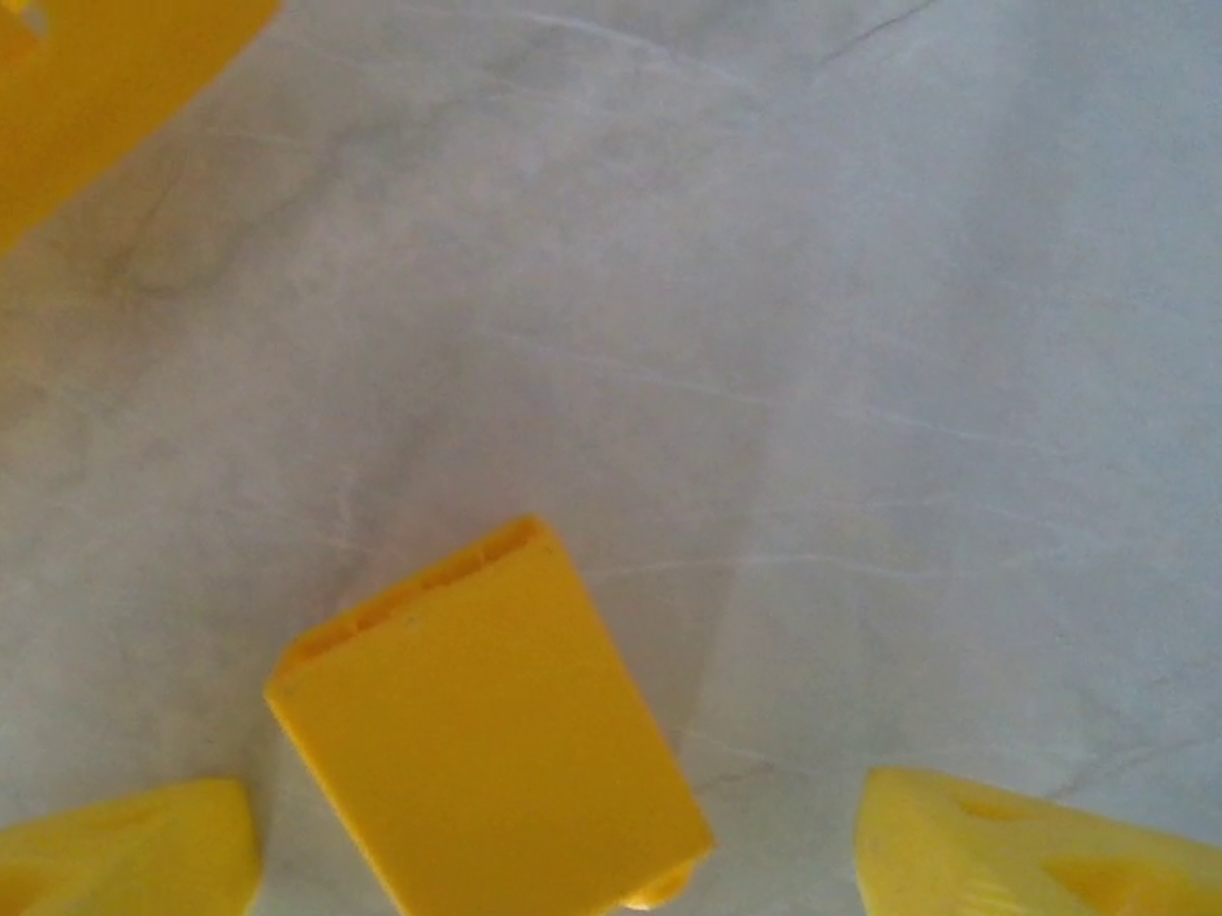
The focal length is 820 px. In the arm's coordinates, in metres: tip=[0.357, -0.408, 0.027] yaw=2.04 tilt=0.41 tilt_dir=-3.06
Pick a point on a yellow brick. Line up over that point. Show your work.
Yellow brick: at (496, 781)
Where the gripper would land: (550, 811)
Offset right in the picture: about -0.007 m
Offset up in the picture: about 0.009 m
Picture right, in the arm's axes = (cos(yaw), sin(yaw)) = (cos(2.04), sin(2.04)) = (-0.452, 0.892)
Picture up, in the arm's axes = (-sin(yaw), cos(yaw)) = (-0.892, -0.452)
Move = offset right * picture right + offset up * picture up = -0.007 * (-0.452, 0.892) + 0.009 * (-0.892, -0.452) = (-0.005, -0.010) m
Goal = tip + move = (0.357, -0.408) + (-0.005, -0.010) = (0.352, -0.418) m
Distance to move = sqrt((-0.005)^2 + (-0.010)^2) = 0.011 m
Lined up before the move (within 0.02 m)? 0.011 < 0.02, so yes
